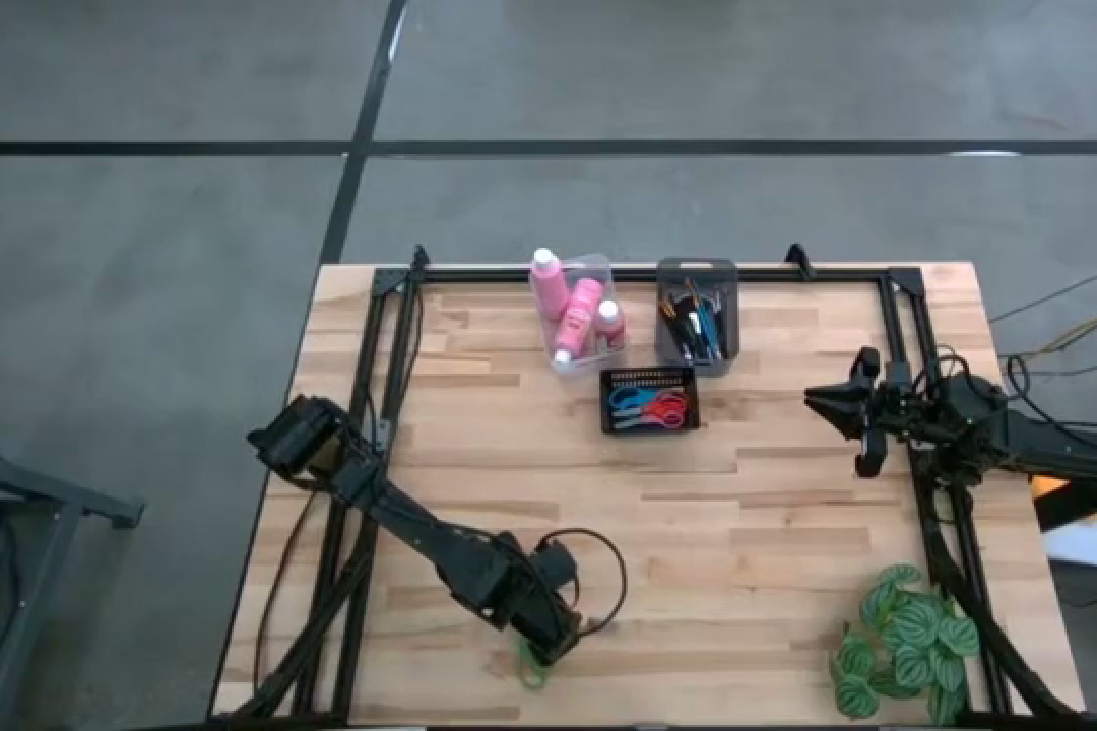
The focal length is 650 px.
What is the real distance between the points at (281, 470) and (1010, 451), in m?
0.86
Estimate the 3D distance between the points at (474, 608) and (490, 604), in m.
0.02
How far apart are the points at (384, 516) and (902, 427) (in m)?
0.64
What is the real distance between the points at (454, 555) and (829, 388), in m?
0.53
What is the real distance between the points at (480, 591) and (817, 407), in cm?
48.7
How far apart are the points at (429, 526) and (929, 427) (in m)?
0.63
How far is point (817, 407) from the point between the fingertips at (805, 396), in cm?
2.2
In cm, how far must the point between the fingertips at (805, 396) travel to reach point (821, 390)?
2.3
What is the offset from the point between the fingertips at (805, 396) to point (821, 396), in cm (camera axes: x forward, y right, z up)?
0.7, 2.4, 0.0
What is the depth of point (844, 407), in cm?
86.0
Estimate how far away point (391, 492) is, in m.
0.66
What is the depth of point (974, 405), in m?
0.78
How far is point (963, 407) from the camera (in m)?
0.78
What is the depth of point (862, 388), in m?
0.88
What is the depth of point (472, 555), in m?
0.71
